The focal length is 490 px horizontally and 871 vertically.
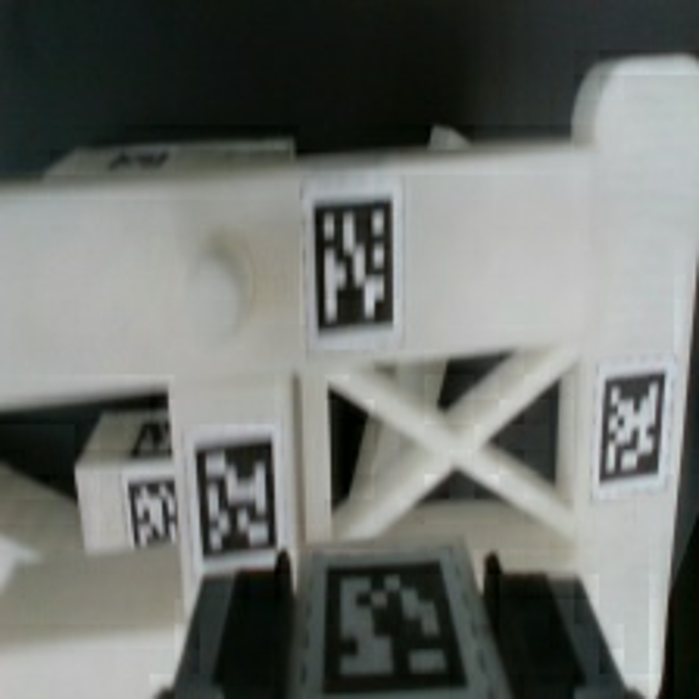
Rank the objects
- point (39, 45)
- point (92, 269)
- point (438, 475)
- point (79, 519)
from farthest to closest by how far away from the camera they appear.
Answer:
1. point (79, 519)
2. point (39, 45)
3. point (438, 475)
4. point (92, 269)

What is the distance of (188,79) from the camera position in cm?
20.8

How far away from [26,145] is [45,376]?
11.8 cm

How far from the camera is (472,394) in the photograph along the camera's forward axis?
6.04 inches

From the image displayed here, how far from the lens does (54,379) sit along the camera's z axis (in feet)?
0.395

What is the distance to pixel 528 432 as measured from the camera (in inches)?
9.73

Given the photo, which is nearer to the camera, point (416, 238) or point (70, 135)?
point (416, 238)

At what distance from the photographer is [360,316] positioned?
0.127m

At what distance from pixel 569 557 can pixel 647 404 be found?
0.116 ft

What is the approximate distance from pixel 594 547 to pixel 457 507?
4.4 centimetres

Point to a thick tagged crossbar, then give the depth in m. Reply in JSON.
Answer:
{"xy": [354, 257], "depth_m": 0.124}

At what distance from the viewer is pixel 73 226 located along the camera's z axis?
11.6 cm

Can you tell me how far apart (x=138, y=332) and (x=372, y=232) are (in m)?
0.059

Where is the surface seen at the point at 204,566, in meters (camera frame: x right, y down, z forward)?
(-0.041, 0.034, 0.135)

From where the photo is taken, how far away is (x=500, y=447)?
9.75 inches

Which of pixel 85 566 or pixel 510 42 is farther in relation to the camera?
pixel 510 42

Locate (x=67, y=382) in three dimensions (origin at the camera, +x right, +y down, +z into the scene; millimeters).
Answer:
(-70, 5, 121)

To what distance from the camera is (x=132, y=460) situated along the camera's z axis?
20.5cm
